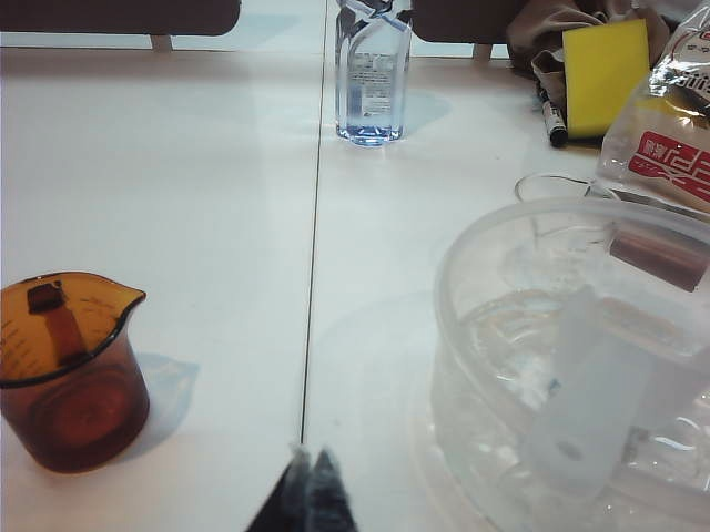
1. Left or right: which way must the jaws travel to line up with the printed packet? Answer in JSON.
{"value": "right"}
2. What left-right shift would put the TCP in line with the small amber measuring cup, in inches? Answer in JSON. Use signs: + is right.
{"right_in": -3.5}
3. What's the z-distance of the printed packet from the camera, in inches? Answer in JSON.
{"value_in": 13.1}
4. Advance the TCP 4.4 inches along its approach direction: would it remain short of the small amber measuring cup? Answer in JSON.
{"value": false}
